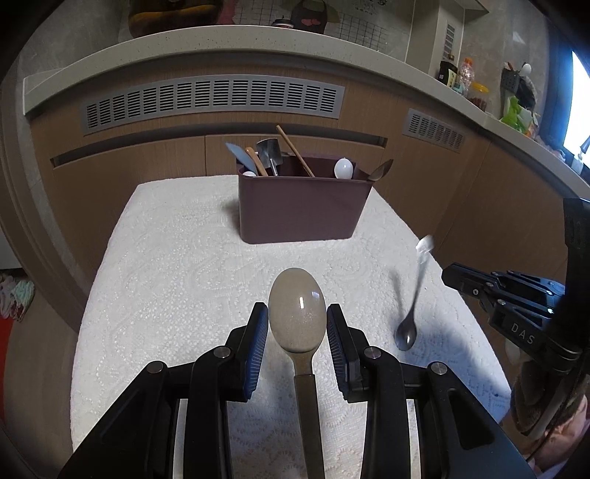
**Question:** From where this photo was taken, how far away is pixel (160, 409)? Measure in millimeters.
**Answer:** 49 millimeters.

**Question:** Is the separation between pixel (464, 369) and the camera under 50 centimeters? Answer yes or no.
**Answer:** Yes.

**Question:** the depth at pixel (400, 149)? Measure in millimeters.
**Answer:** 532 millimeters.

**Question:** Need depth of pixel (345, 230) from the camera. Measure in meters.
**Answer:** 0.346 meters.

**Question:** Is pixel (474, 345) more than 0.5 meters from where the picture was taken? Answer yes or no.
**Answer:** No.

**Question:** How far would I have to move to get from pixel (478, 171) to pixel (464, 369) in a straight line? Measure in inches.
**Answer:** 28.3 inches.

